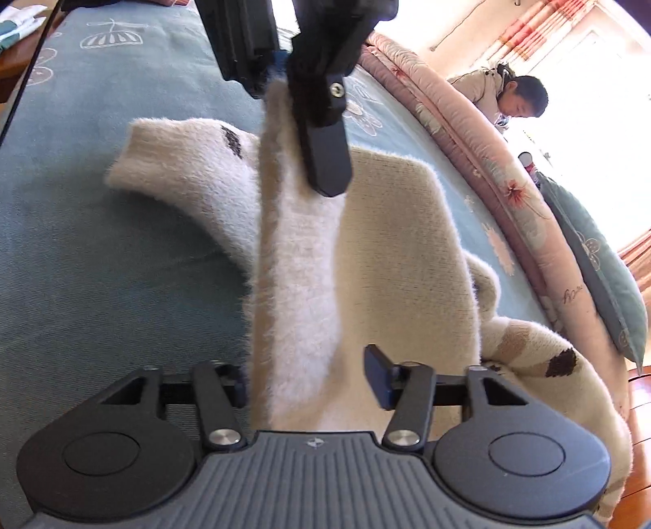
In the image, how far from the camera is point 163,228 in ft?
0.580

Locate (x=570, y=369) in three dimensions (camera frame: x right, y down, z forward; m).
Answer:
(0.254, 0.089, 0.219)

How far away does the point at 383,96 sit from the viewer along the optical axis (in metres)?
0.812

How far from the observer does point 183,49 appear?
31.7 centimetres

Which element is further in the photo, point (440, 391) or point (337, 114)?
point (337, 114)

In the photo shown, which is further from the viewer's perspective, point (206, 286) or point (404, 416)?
point (206, 286)

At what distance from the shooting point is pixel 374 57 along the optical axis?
1.001 metres

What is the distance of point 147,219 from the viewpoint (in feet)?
0.564

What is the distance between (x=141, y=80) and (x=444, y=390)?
37.6cm

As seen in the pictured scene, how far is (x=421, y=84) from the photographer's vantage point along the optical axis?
900 millimetres

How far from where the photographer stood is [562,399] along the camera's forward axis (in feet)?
0.741

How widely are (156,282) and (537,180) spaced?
1.104 m

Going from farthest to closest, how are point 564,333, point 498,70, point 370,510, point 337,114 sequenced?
point 498,70 > point 564,333 > point 337,114 > point 370,510

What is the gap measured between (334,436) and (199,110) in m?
0.318

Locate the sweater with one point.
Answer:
(301, 285)

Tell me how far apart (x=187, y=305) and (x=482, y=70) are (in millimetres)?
1493

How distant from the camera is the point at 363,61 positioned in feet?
3.384

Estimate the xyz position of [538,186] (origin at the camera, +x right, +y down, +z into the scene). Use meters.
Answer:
(0.742, -0.318, 0.790)
